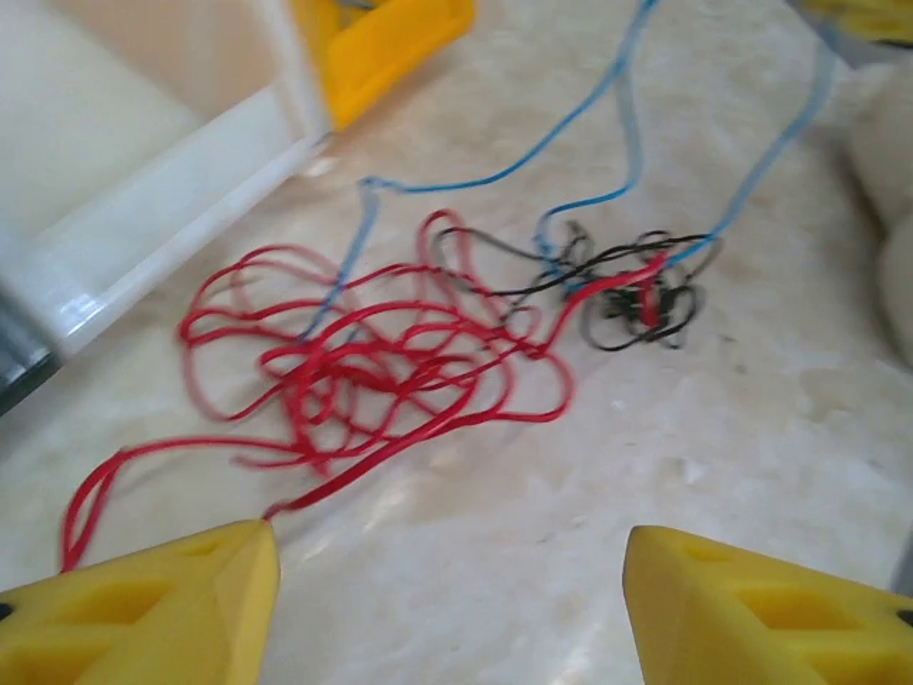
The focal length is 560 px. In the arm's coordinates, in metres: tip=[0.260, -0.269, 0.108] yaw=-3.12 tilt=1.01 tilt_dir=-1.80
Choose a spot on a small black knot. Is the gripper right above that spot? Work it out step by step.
Small black knot: at (635, 293)
Spot straight below the gripper: (335, 598)
Gap right in the image ≈ 0.122 m
Gap up in the image ≈ 0.132 m
Image right, in the arm's axes = (cos(yaw), sin(yaw)) = (cos(-3.12), sin(-3.12)) = (-1.000, -0.022)
Image up, in the arm's axes = (-sin(yaw), cos(yaw)) = (0.022, -1.000)
Move = gap right · image right + gap up · image up = 0.122 · (-1.000, -0.022) + 0.132 · (0.022, -1.000) = (-0.119, -0.135) m
New position = tip + move = (0.260, -0.269) + (-0.119, -0.135) = (0.141, -0.404) m
Distance to move = √((-0.119)² + (-0.135)²) = 0.180 m
Lined up (within 0.02 m)? 0.180 ≥ 0.02, so no
